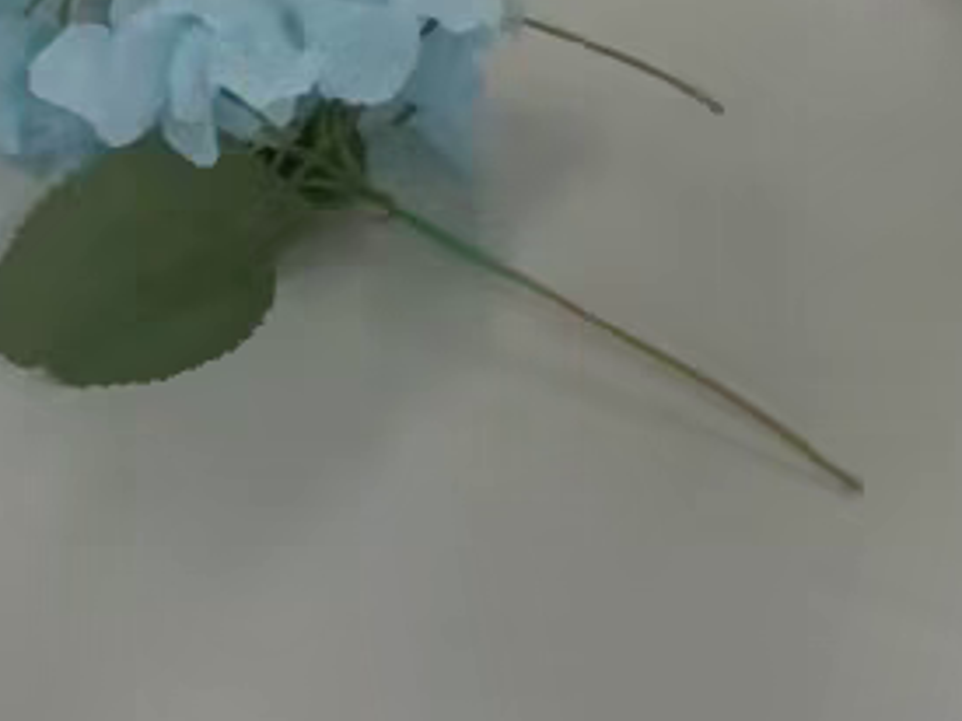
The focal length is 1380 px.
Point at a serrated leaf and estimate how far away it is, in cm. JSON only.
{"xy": [145, 264], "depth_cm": 42.5}
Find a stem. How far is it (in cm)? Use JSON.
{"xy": [432, 232], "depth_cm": 46.7}
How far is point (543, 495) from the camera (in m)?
0.437
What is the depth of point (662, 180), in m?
0.536
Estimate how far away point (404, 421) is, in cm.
44.3
